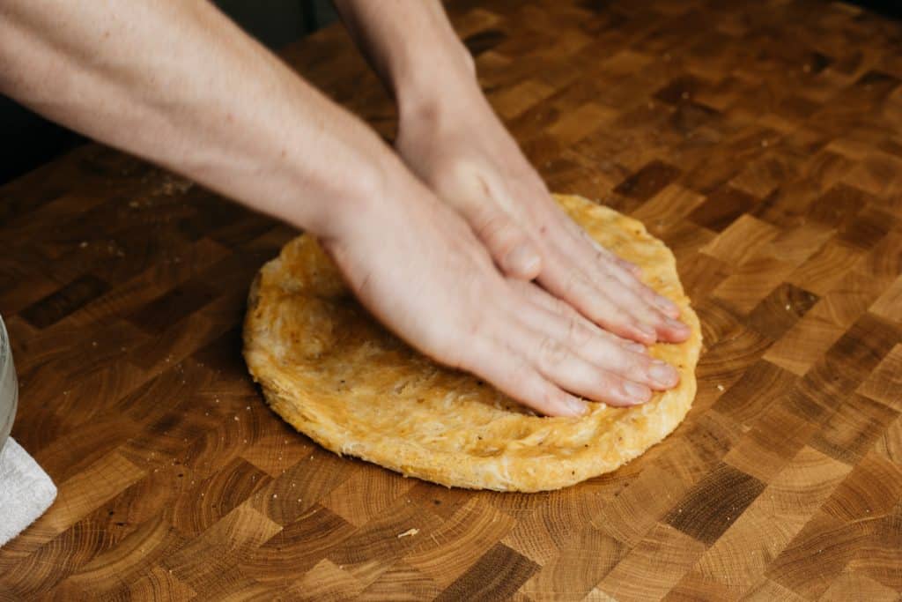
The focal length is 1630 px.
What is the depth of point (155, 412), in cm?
89.3
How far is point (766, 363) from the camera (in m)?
0.91
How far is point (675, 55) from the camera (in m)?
1.22
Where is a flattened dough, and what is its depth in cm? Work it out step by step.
Position in the image: (442, 401)
Endpoints: (247, 361), (691, 401)
Apparent span = √((691 - 247)² + (401 - 361)²) = 446 px
Actual span ≈ 24.0 cm
Depth = focal length · actual span / apparent span = 1630 · 24.0 / 446 = 87.7 cm
